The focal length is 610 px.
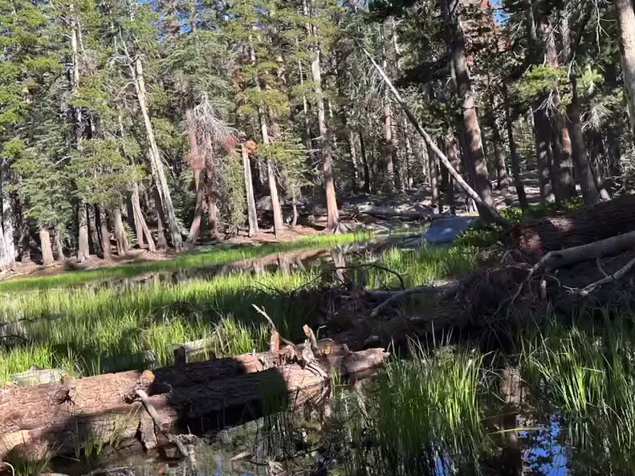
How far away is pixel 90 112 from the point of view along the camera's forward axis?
1223 inches

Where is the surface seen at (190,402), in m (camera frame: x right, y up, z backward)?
(-1.10, -1.43, -5.44)

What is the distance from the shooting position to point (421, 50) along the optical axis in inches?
1145

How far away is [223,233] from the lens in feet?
117

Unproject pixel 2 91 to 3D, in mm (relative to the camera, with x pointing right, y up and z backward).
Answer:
(-15182, 7114, -30421)

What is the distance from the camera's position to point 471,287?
7.14 meters

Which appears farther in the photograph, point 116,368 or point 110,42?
point 110,42

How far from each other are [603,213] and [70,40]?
30413 mm

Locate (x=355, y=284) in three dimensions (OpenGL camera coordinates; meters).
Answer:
(0.52, -0.63, -8.29)

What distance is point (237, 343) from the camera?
24.7 feet

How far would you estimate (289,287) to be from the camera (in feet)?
36.9

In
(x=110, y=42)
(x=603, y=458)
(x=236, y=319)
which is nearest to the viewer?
(x=603, y=458)

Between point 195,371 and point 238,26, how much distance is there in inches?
1066

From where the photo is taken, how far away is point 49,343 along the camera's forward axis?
8144 mm

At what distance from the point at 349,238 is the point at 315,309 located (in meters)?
18.1

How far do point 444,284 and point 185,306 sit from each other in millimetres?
4147

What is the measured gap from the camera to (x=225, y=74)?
33.6 meters

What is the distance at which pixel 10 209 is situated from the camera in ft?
122

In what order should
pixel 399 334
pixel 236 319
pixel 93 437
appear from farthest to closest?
1. pixel 236 319
2. pixel 399 334
3. pixel 93 437

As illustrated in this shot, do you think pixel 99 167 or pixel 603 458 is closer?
pixel 603 458

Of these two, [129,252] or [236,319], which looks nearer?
[236,319]

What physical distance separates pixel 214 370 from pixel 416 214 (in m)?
29.3

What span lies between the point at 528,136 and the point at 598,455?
61131 mm
